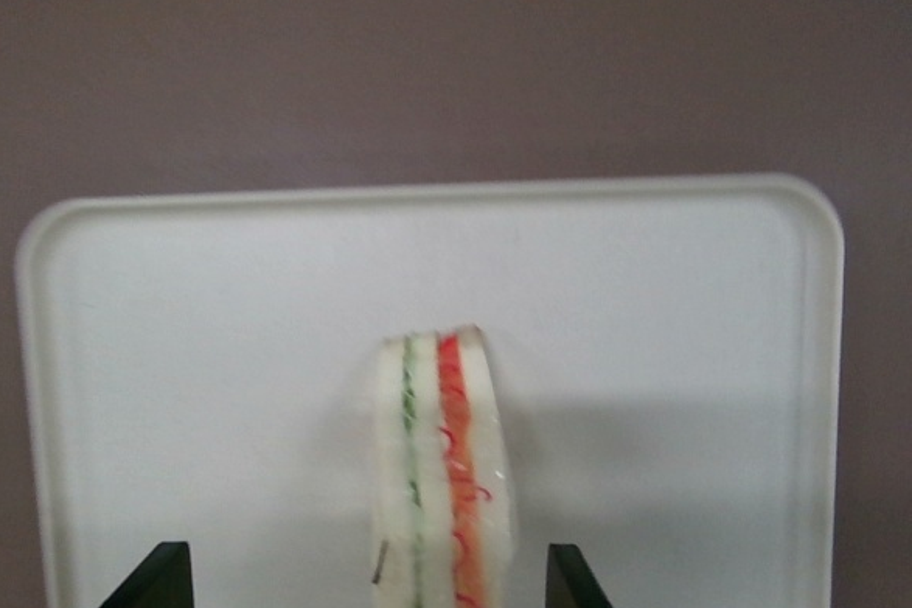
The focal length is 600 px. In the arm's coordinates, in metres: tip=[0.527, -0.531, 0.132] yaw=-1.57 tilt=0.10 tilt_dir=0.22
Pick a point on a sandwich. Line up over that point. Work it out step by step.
Sandwich: at (442, 506)
Going straight down, the gripper lands at: (391, 478)
Offset right in the image ≈ 0.019 m
Offset up in the image ≈ -0.009 m
Image right, in the arm's axes = (cos(yaw), sin(yaw)) = (cos(-1.57), sin(-1.57)) = (0.001, -1.000)
Image up, in the arm's axes = (-sin(yaw), cos(yaw)) = (1.000, 0.001)
Move = offset right * image right + offset up * image up = 0.019 * (0.001, -1.000) + (-0.009) * (1.000, 0.001) = (-0.009, -0.019) m
New position = tip + move = (0.527, -0.531) + (-0.009, -0.019) = (0.518, -0.550) m
Length of the move = sqrt((-0.009)^2 + (-0.019)^2) = 0.021 m
Lined up already (within 0.02 m)? 0.021 >= 0.02, so no
